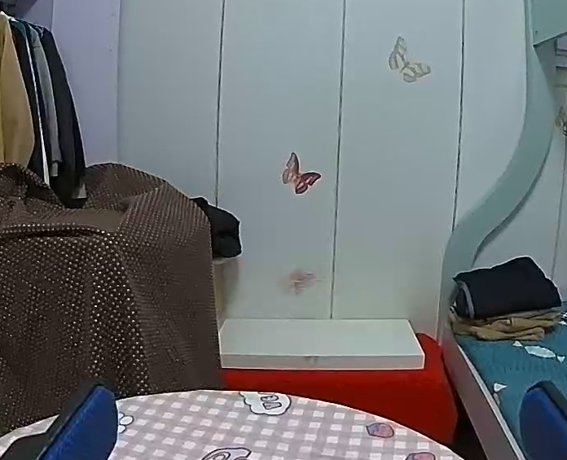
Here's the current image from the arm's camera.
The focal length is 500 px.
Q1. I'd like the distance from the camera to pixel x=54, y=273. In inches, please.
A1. ~36.7 inches

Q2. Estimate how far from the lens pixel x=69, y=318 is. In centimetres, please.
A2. ~93.3 centimetres

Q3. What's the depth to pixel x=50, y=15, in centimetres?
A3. ~147.5 centimetres

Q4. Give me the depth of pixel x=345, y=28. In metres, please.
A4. ~1.517 metres

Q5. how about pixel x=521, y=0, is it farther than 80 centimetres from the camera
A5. yes

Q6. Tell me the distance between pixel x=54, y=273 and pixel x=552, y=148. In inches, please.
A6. ~60.0 inches

